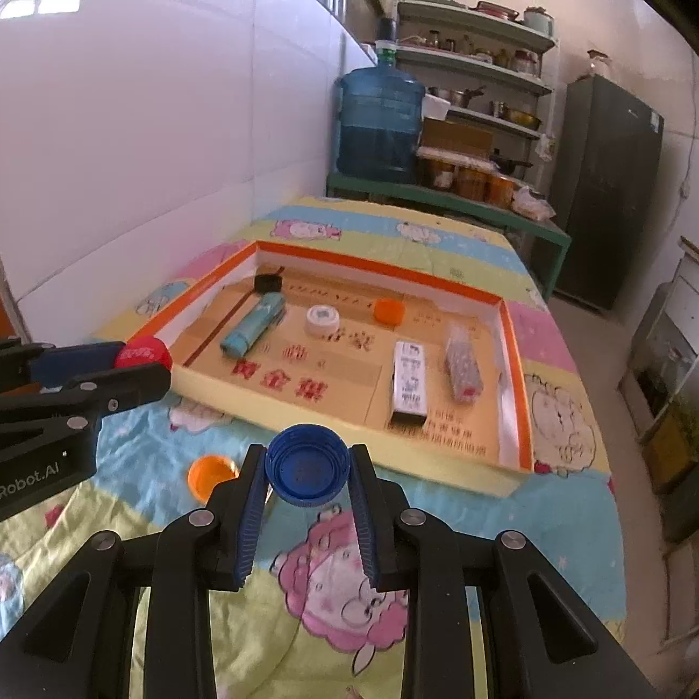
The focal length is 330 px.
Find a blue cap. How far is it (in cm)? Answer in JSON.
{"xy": [308, 462], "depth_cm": 11.5}
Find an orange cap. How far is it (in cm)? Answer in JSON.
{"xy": [209, 469], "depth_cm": 18.5}
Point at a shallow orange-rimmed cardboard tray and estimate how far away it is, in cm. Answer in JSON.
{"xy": [293, 377], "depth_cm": 25.5}
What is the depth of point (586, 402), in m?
0.248
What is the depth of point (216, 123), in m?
0.369
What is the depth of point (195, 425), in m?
0.214
